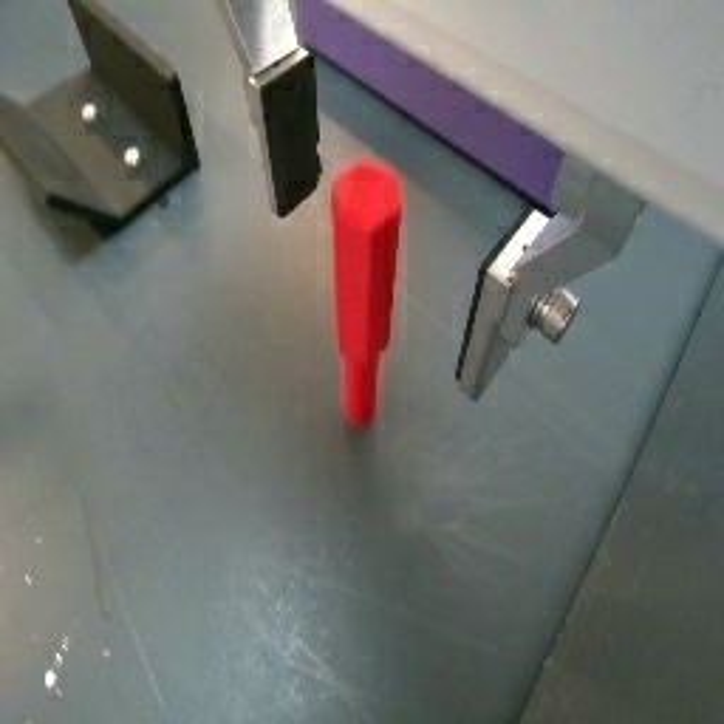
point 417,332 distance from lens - 0.232 meters
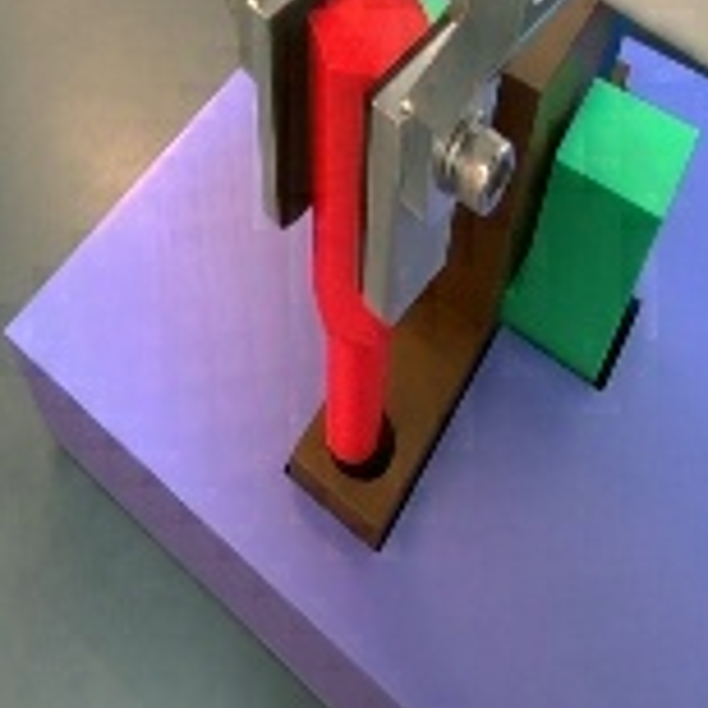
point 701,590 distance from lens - 0.201 meters
